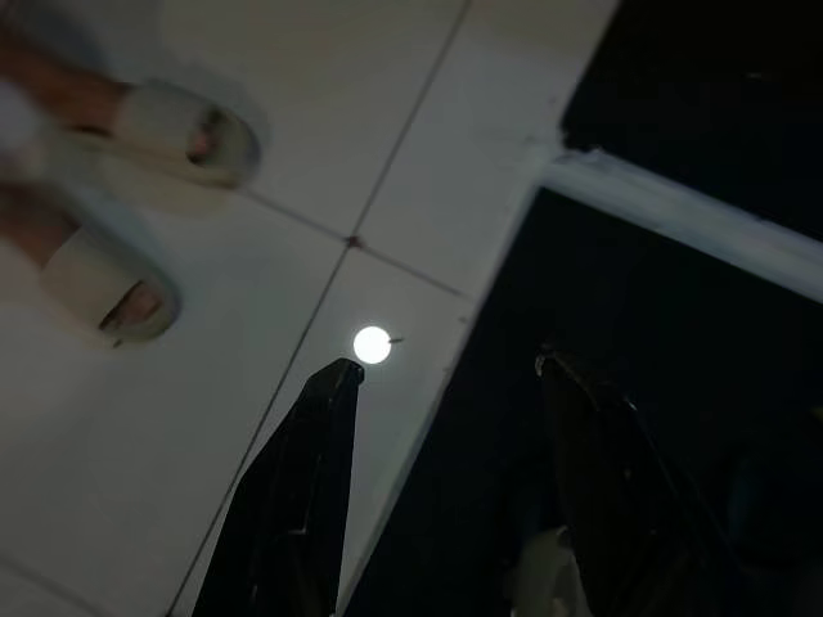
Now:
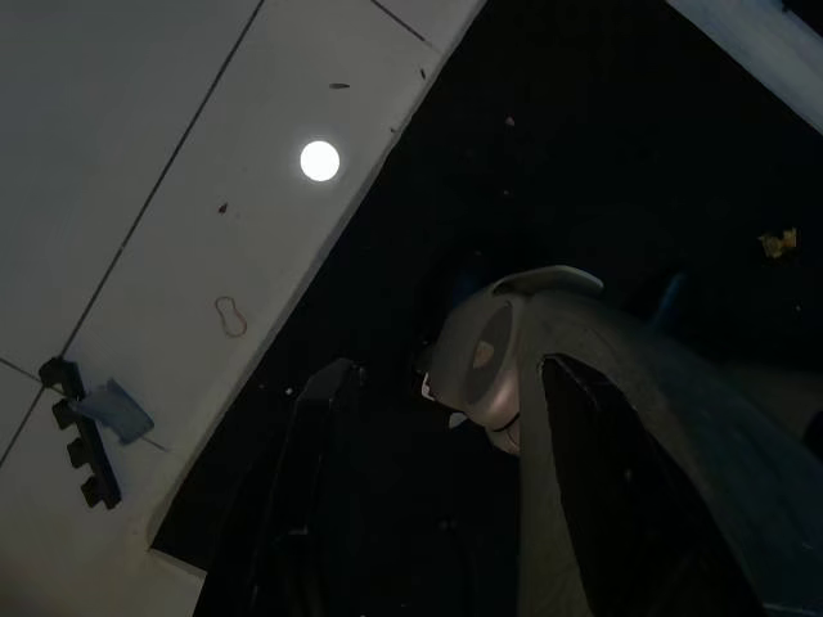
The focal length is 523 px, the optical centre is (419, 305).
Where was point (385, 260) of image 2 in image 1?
[456, 484]
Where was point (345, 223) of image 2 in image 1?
[415, 455]
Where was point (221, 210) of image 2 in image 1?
hidden
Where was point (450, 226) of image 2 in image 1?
[510, 444]
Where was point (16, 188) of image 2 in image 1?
[139, 465]
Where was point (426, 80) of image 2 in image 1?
[466, 325]
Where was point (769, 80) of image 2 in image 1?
[767, 272]
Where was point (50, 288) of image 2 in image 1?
[164, 549]
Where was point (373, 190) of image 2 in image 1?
[436, 423]
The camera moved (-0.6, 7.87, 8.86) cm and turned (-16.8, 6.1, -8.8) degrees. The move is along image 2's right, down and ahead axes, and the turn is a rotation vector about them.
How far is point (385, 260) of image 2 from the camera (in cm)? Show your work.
Same point in image 1: (456, 484)
Lens distortion: small
Without the rotation = (456, 484) rotated by (16.8, -6.1, 8.8) degrees = (385, 324)
Shift in y = 324 - 260 = 64 px
Pixels from centre = 324 - 305 = 19 px
Depth = (focal length × move down - pixels from centre × move ahead) / shift = (523 × 7.87 - 19 × 8.86) / 64 = (4116.01 - 168.34) / 64 = 3947.67 / 64 = 61.7 cm
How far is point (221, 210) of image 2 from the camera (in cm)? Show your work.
Same point in image 1: hidden, so can't triangulate
Depth ≈ 59.8 cm
